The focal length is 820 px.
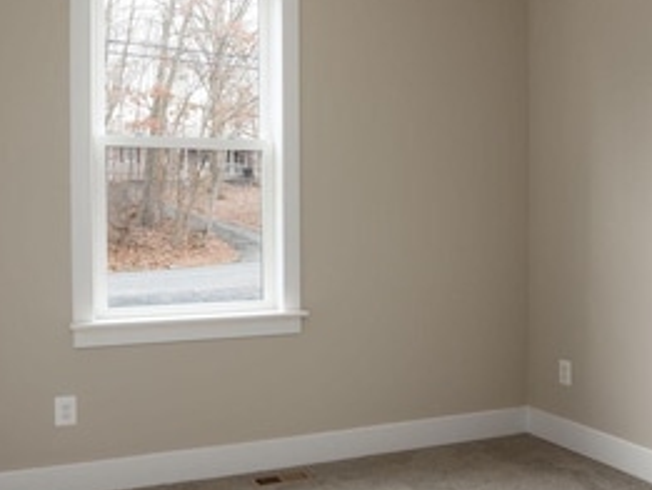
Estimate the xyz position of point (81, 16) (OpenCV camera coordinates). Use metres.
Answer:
(-1.04, -0.97, 3.48)

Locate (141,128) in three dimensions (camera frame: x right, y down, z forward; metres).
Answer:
(-0.83, -0.52, 3.70)

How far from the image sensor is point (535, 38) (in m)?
4.35

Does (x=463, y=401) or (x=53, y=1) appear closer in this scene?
(x=53, y=1)

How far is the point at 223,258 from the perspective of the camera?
12.8ft

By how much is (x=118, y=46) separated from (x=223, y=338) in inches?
55.1

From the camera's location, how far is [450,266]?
4274 millimetres

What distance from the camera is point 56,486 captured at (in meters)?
3.50

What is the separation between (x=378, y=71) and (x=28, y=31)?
1635mm

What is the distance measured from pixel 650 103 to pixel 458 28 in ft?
3.56

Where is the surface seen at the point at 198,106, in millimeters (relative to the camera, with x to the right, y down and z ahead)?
(-589, -644, 3803)

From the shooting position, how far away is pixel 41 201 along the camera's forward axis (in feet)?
11.4

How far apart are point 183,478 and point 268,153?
155 centimetres

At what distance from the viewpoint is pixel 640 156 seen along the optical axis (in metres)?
3.71

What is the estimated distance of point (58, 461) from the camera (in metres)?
3.52

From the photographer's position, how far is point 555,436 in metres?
4.24

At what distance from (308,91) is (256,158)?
0.41 meters

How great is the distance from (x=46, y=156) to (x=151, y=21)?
0.79 meters

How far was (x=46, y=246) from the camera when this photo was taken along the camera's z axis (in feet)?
11.4
